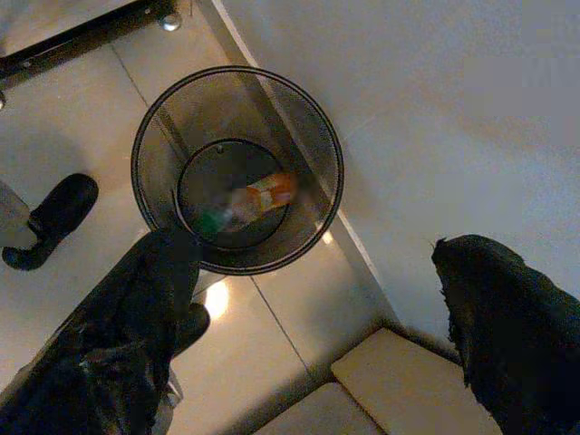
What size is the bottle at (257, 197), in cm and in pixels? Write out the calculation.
Actual size ≈ 19.4 cm
Opposite edges: (199, 230), (294, 178)
Apparent size = √((294 − 199)² + (230 − 178)²) = 108 px
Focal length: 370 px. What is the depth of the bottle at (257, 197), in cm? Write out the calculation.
Depth = focal length × actual size ÷ apparent size = 370 × 19.4 ÷ 108 = 66.5 cm
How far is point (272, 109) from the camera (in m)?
0.62
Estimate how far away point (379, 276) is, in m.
0.67
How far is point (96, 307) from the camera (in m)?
0.06
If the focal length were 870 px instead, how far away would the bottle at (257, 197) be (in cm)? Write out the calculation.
Depth = focal length × actual size ÷ apparent size = 870 × 19.4 ÷ 108 = 156.3 cm
